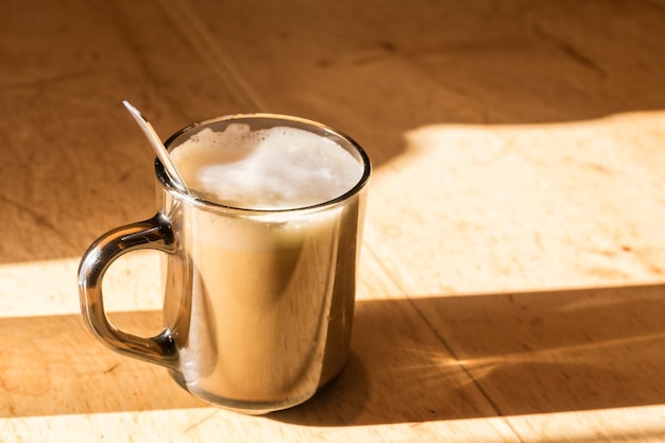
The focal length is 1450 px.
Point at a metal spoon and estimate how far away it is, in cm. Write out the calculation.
Pixel: (157, 147)
Opposite edges: (125, 100), (186, 191)
Size in pixels = √((186 - 125)² + (191 - 100)²) = 110 px
Physical size ≈ 4.1 cm
Distance = focal length × physical size / size in pixels = 1450 × 4.1 / 110 = 54.0 cm
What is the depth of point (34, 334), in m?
0.624
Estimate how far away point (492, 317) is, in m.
0.658
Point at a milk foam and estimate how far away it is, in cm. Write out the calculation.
Pixel: (265, 168)
Opposite edges: (173, 159), (360, 172)
Size in pixels = √((360 - 173)² + (172 - 159)²) = 187 px
Physical size ≈ 7.5 cm
Distance = focal length × physical size / size in pixels = 1450 × 7.5 / 187 = 58.2 cm
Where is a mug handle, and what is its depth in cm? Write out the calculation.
Pixel: (94, 288)
Opposite edges: (121, 226), (130, 356)
Size in pixels = √((130 - 121)² + (356 - 226)²) = 130 px
Physical size ≈ 4.9 cm
Distance = focal length × physical size / size in pixels = 1450 × 4.9 / 130 = 54.7 cm
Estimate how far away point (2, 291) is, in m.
0.648
